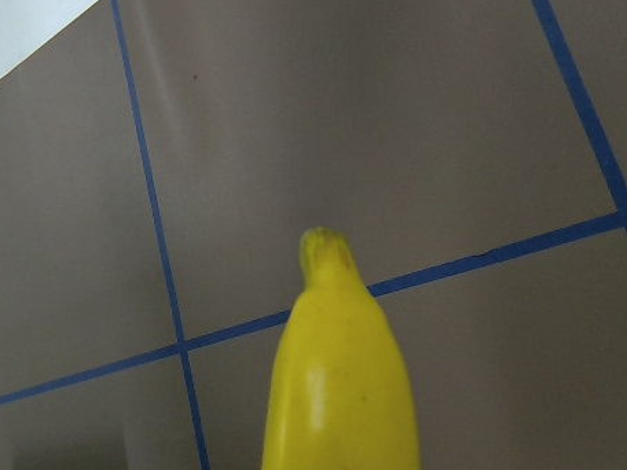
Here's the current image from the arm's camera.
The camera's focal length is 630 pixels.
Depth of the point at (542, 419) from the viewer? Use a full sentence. The picture puts the point at (542, 419) at a depth of 43.3 centimeters.
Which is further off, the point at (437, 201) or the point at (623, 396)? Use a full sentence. When the point at (437, 201) and the point at (623, 396) are compared by camera distance, the farther is the point at (437, 201).
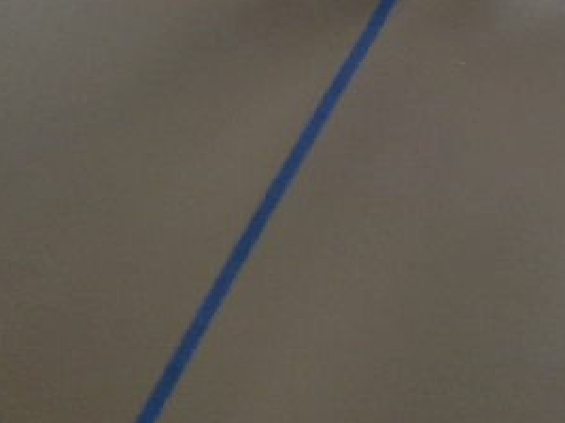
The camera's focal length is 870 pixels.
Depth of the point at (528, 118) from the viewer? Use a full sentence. The picture puts the point at (528, 118) at a depth of 51.3 centimeters.
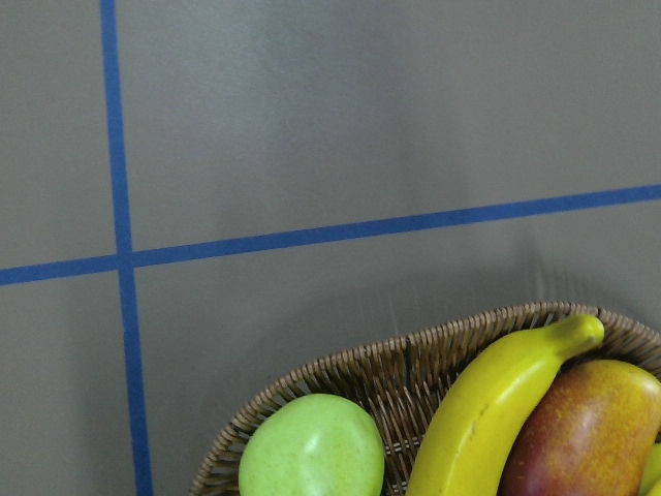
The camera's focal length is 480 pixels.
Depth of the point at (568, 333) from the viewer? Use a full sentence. The picture puts the point at (568, 333) at a depth of 24.5 centimeters.
